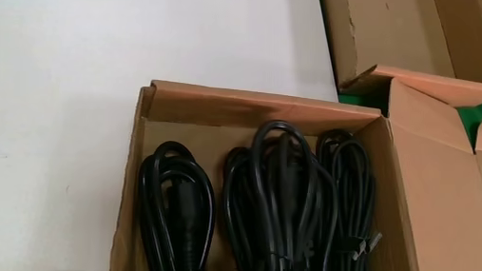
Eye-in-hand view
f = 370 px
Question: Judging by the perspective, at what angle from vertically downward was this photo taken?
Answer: 28 deg

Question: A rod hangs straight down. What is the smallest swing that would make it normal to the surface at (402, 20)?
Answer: 1 deg

